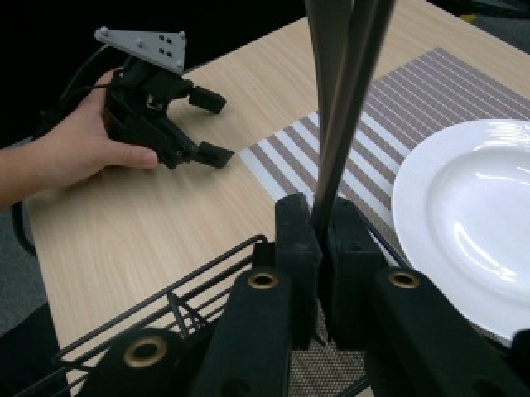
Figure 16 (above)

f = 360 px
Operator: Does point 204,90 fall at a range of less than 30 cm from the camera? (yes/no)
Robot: No.
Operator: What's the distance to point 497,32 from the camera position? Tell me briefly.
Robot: 138.7 cm.
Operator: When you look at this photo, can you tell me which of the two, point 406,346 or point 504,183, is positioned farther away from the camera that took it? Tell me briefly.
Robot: My answer is point 504,183.
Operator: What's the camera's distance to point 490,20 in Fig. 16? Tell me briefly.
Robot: Around 143.2 cm.
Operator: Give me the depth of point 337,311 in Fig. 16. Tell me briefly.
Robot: Its depth is about 7.7 cm.
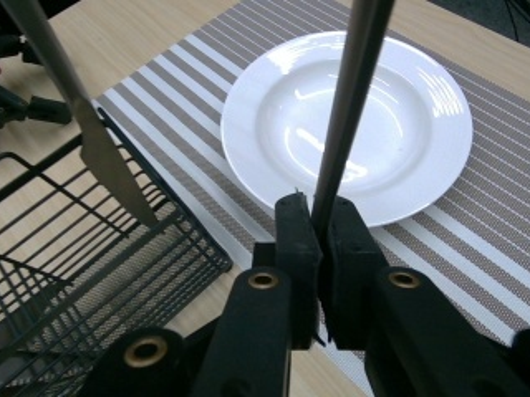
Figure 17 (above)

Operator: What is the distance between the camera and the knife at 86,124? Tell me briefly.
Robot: Somewhere near 19.8 cm.
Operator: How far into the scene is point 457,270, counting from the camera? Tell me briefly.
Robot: I'd estimate 26.9 cm.
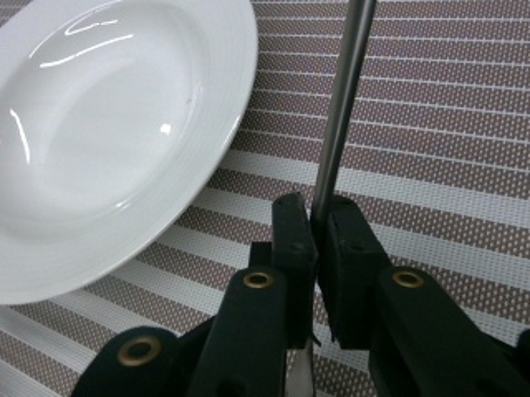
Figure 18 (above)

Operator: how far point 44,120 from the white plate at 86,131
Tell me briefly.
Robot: Close to 4.0 cm.
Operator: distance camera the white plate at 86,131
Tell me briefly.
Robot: Looks like 22.0 cm.
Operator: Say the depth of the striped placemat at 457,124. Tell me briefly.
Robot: The depth is 15.1 cm.
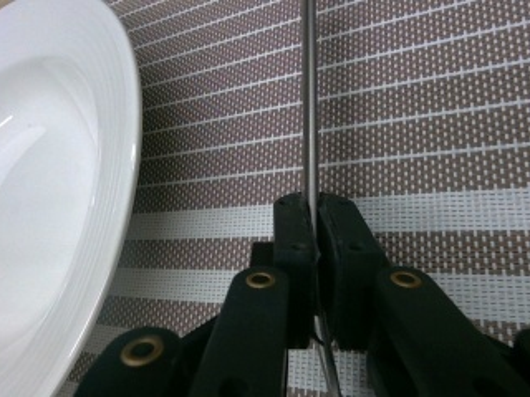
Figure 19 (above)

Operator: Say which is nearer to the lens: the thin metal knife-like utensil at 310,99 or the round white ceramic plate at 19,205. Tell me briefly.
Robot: The thin metal knife-like utensil, I think.
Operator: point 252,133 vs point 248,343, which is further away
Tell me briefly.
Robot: I'd go with point 252,133.
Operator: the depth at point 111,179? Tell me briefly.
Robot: The camera is 11.7 cm from point 111,179.
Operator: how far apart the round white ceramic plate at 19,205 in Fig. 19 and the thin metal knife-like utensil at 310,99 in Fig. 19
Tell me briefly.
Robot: It's about 16.3 cm.
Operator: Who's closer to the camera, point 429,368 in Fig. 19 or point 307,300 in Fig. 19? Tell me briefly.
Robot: Closer: point 429,368 in Fig. 19
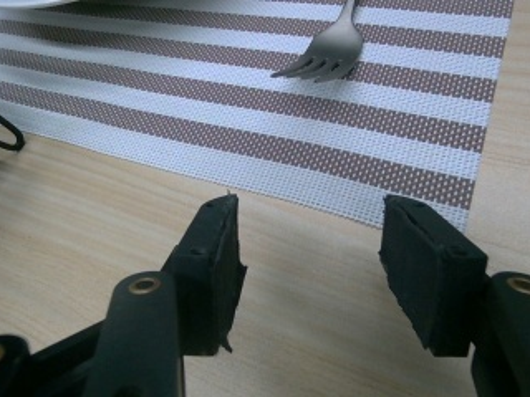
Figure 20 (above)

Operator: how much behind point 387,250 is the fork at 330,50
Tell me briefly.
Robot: About 6.2 cm further away.
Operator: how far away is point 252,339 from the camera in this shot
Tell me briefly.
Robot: Roughly 11.6 cm from the viewpoint.
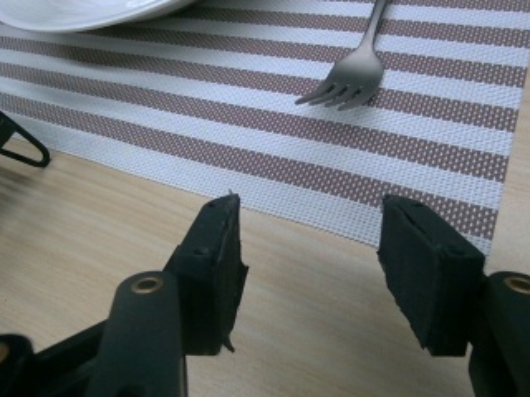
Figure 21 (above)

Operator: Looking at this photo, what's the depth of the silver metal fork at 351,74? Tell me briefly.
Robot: About 15.8 cm.
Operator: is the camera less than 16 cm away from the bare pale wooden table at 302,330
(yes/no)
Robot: Yes.
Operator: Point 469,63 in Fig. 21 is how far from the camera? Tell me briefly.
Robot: That's 15.0 cm.
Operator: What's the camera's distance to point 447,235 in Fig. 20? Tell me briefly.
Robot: Roughly 7.1 cm from the viewpoint.
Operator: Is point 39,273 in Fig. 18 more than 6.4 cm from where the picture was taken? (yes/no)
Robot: Yes.
